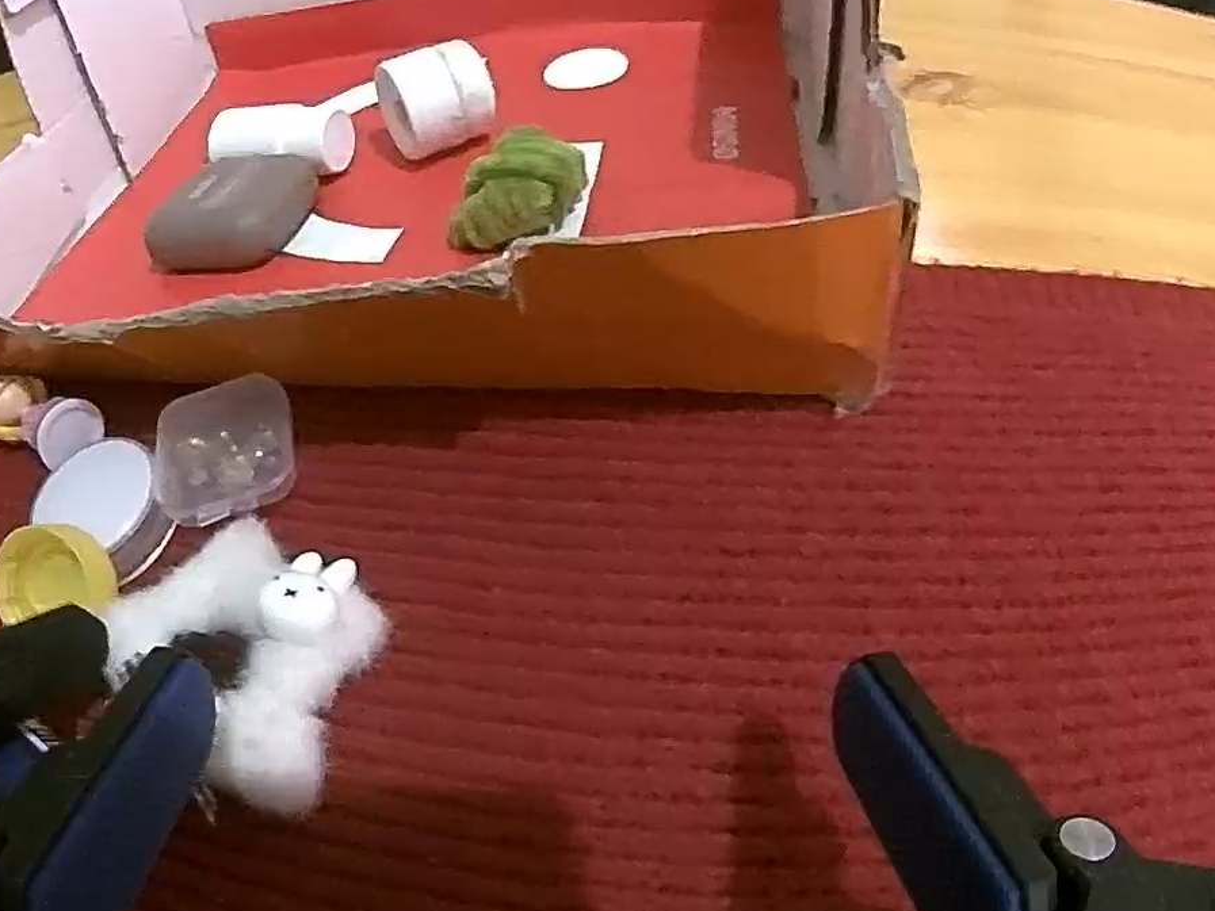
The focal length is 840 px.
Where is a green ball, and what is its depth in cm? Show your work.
Pixel: (519, 187)
Edges: (464, 177), (567, 213)
Size in the image = √((567 - 464)² + (213 - 177)²) = 109 px
Physical size ≈ 3.0 cm
Distance from the camera = focal length · physical size / size in the image = 840 · 3.0 / 109 = 23.1 cm
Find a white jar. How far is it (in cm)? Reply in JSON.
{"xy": [106, 502], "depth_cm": 18.3}
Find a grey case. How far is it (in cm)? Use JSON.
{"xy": [235, 218], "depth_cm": 23.2}
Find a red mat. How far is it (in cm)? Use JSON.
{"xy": [1000, 516], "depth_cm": 15.5}
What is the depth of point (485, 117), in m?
0.264
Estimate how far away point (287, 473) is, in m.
0.182
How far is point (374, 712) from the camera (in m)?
0.152
